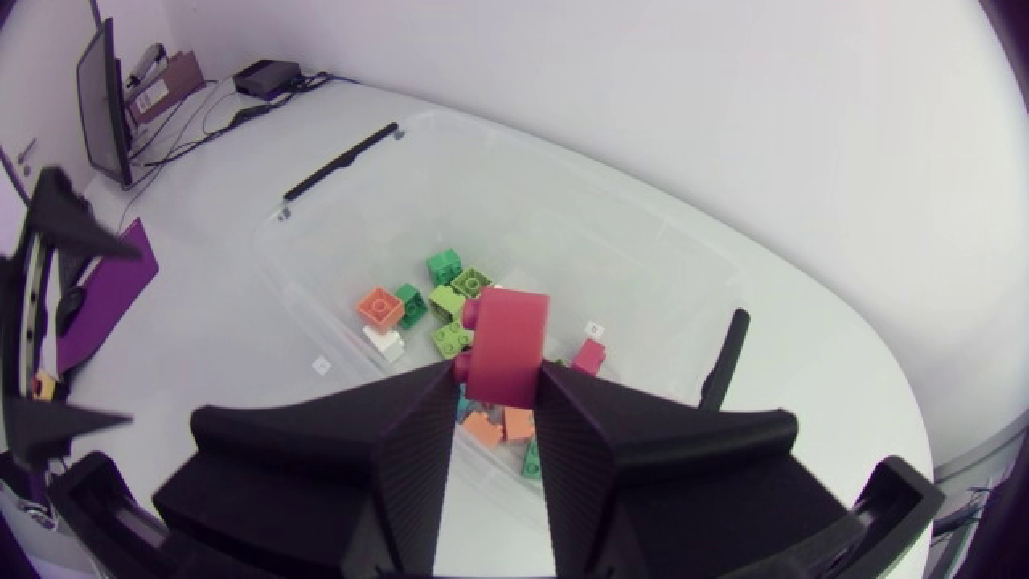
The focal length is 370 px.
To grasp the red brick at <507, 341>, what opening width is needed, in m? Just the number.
0.019

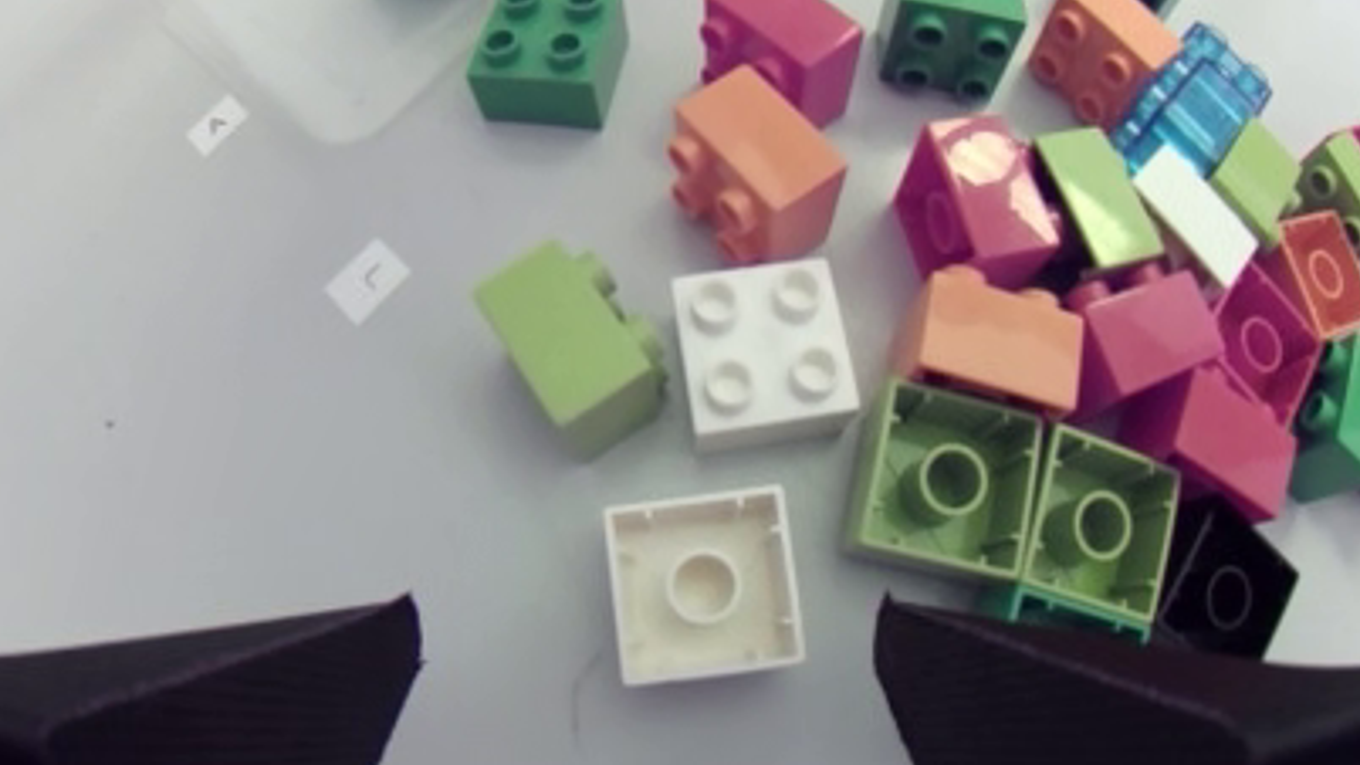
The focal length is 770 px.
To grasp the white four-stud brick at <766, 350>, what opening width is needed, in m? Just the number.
0.032

